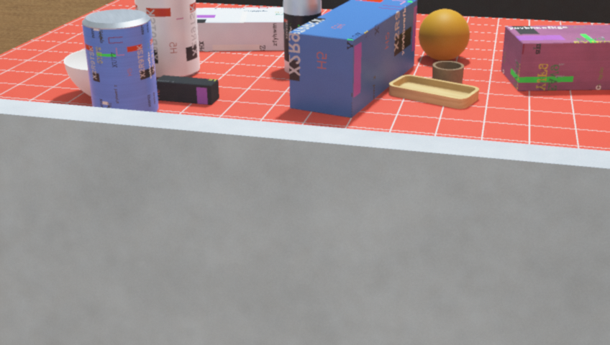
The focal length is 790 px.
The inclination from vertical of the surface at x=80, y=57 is 8 degrees.
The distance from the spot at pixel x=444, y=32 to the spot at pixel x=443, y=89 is 4.4 inches.
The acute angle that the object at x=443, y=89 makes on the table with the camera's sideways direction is 34 degrees.
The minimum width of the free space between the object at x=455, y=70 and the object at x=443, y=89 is 0.3 inches.
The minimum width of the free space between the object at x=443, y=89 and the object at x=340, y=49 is 0.3 inches.
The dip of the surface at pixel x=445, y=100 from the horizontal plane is 89 degrees.
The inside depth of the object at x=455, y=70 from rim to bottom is 0.7 inches.
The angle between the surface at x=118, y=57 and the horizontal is 90 degrees.
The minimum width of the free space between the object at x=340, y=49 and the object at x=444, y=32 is 0.6 inches.
